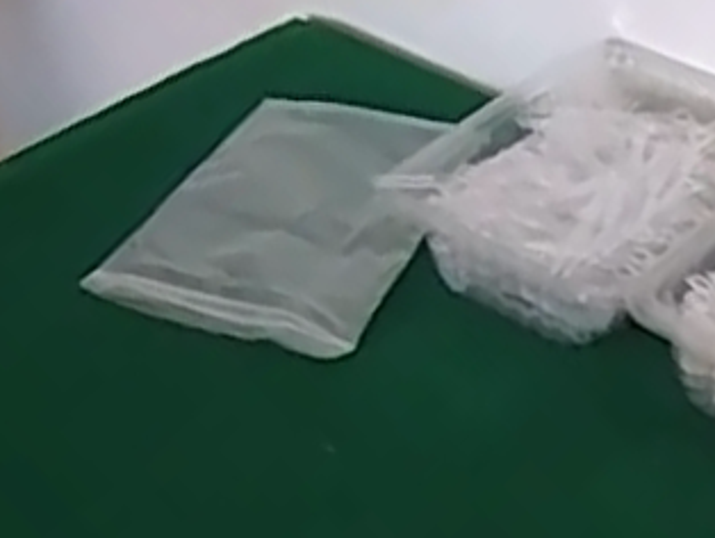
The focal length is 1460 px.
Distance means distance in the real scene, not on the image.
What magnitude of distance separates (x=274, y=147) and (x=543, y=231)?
180 millimetres

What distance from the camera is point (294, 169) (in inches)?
28.75

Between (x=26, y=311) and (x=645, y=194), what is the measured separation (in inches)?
10.61

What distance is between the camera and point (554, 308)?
2.030 ft

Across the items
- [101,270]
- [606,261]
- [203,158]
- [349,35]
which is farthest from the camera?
[349,35]

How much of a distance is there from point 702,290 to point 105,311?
0.25 m

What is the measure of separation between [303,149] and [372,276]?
119 millimetres

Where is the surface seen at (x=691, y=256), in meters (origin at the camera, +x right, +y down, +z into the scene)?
(0.133, -0.005, 0.586)

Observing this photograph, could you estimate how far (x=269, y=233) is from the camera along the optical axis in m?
0.68

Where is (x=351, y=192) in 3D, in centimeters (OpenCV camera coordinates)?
(-0.3, -3.7, 70.9)

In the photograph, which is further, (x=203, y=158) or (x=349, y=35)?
(x=349, y=35)

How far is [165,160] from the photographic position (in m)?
0.73

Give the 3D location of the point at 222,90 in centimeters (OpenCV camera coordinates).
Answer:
(-7.4, -9.7, 79.5)

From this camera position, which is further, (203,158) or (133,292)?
(203,158)

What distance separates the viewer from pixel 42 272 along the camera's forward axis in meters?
0.65

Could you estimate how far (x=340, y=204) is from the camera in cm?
70.0

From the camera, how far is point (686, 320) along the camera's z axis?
568mm

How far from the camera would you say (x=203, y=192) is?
72.1cm

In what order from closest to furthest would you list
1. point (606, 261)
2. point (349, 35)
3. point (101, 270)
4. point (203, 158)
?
point (606, 261), point (101, 270), point (203, 158), point (349, 35)

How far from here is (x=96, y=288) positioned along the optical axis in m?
0.65

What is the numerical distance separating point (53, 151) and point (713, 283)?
343mm

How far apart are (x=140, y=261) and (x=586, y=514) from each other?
0.24m

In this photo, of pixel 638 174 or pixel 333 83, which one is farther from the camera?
pixel 333 83
